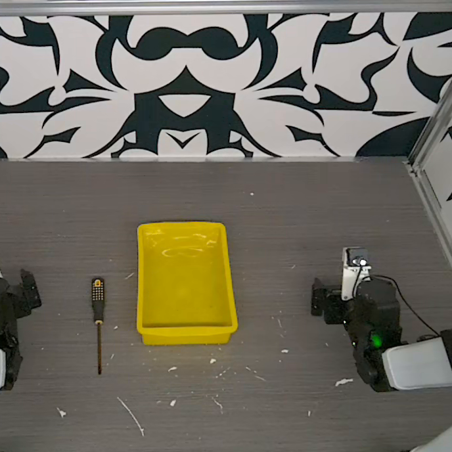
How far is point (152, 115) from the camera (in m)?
1.181
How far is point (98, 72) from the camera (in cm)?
109.6
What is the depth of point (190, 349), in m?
0.924
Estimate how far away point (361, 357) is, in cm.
74.1
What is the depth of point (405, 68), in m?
1.094
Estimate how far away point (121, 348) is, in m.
0.933
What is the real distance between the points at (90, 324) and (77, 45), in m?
0.574
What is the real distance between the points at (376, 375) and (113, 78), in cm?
78.5
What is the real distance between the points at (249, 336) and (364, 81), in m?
0.628
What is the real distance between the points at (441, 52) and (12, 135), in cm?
98.0
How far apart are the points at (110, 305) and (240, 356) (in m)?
0.268
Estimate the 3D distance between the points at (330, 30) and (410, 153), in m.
0.449
